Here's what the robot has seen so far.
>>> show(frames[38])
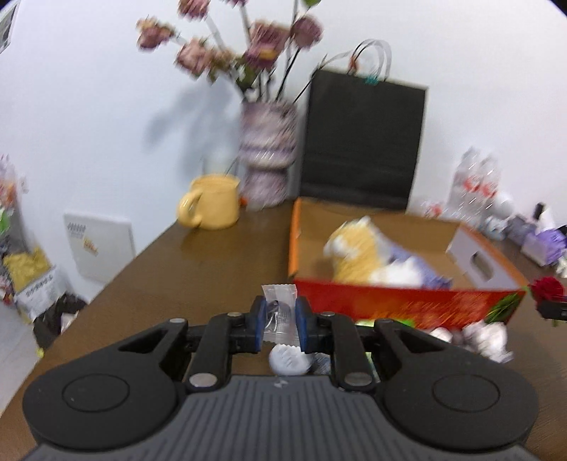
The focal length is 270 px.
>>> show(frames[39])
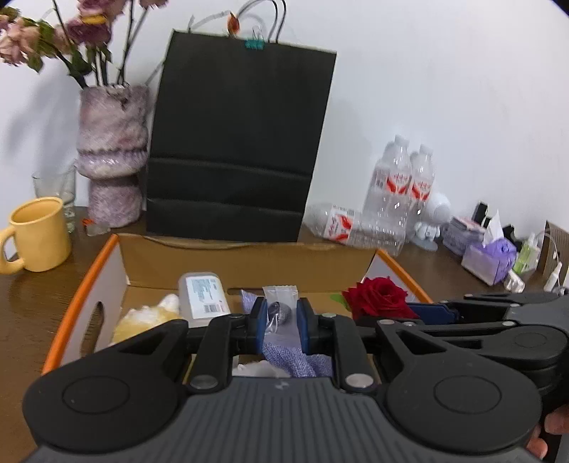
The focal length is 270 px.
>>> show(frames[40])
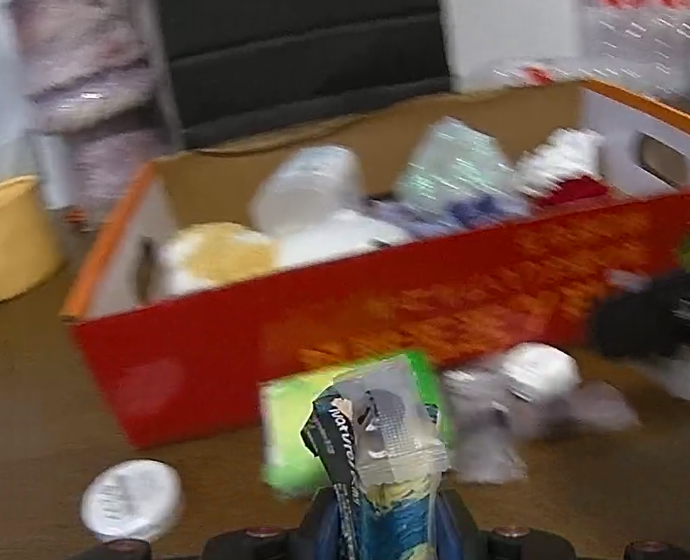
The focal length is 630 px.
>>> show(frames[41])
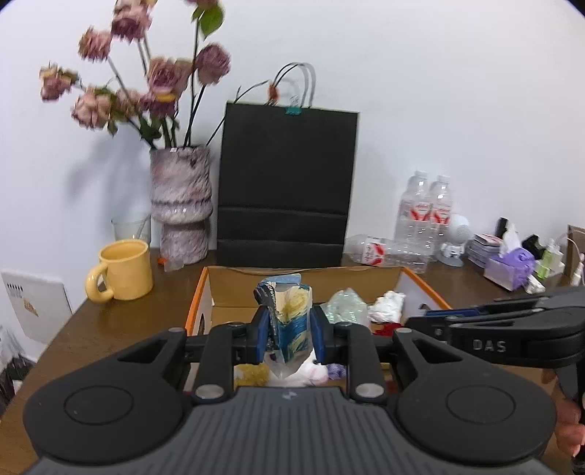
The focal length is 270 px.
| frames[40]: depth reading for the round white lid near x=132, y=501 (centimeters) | 23 |
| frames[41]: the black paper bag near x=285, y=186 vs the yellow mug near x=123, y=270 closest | yellow mug |
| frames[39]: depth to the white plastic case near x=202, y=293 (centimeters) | 21 |
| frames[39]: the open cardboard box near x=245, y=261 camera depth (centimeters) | 30 |
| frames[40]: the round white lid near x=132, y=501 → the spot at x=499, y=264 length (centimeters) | 17 |
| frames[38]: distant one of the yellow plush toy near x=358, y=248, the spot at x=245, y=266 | spot at x=245, y=266 |
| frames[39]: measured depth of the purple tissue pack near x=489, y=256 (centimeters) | 44 |
